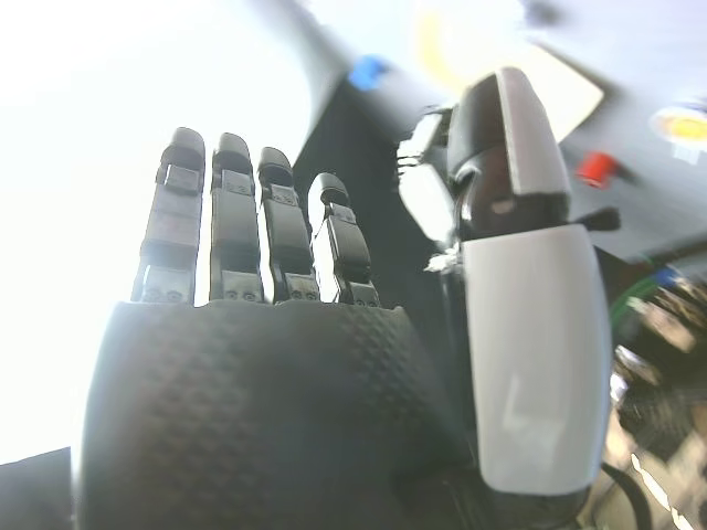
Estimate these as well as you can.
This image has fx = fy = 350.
i need the depth for point x=649, y=35
A: 12.7 centimetres
B: 49.9 centimetres
C: 25.2 centimetres
D: 98.7 centimetres
C: 25.2 centimetres
Estimate how far from the lens point x=646, y=71 is.
A: 28.4 centimetres
B: 46.0 centimetres
C: 121.2 centimetres
D: 74.7 centimetres
A: 28.4 centimetres
Please report the distance between the lens and point x=702, y=88.
A: 26.4 centimetres
B: 53.2 centimetres
A: 26.4 centimetres
What's the depth of point x=644, y=70 in this frame?
A: 28.4 centimetres
B: 50.7 centimetres
A: 28.4 centimetres
How far off is point x=649, y=35 from point x=644, y=70?
A: 3.9 centimetres
B: 8.6 centimetres
C: 0.8 centimetres
D: 1.8 centimetres
A: 3.9 centimetres
Distance of point x=702, y=88 relative to point x=646, y=71?
A: 13.2 centimetres
B: 7.6 centimetres
C: 4.4 centimetres
C: 4.4 centimetres
